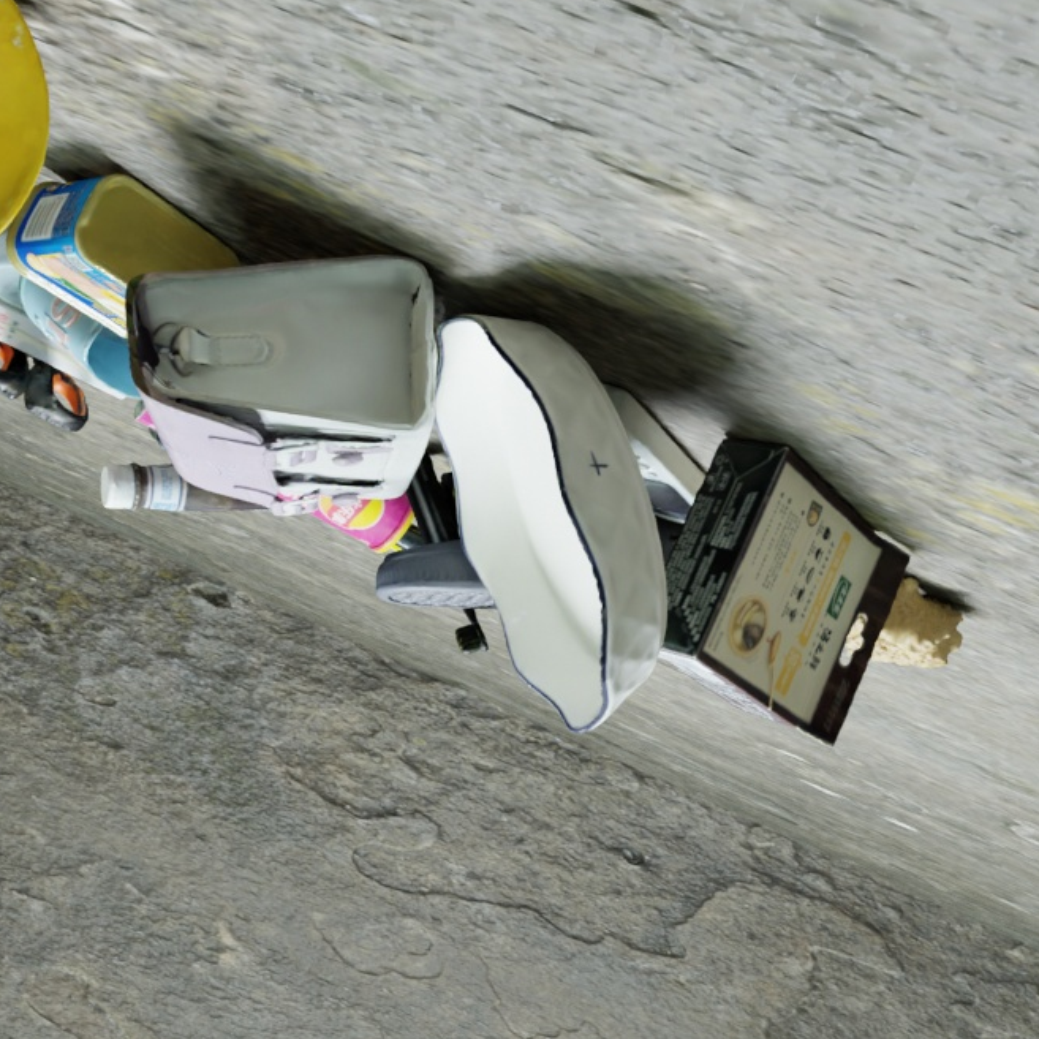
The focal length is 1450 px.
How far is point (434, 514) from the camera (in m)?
0.94
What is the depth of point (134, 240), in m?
0.76
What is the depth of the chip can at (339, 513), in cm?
106.1
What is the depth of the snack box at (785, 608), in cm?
73.2
